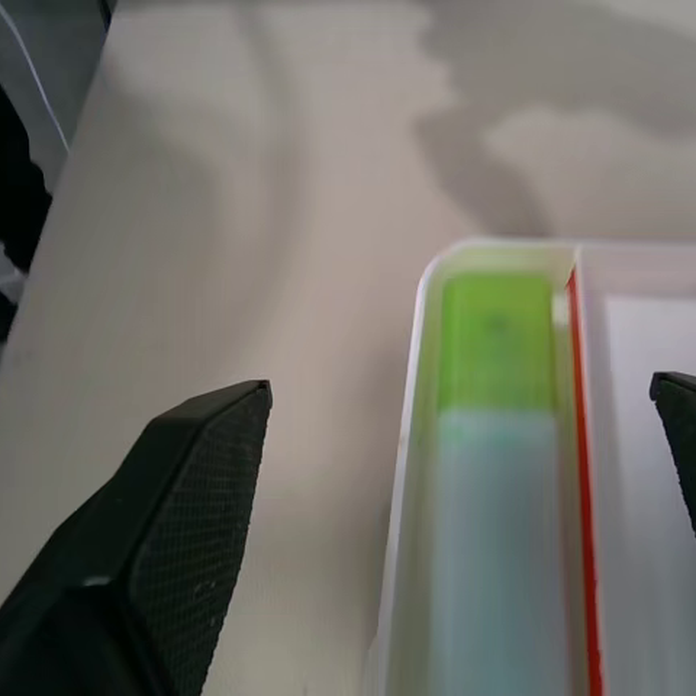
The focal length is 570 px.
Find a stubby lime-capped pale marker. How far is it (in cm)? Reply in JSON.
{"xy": [498, 634], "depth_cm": 12.1}
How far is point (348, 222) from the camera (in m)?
0.183
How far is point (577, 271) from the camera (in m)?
0.161
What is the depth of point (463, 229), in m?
0.179
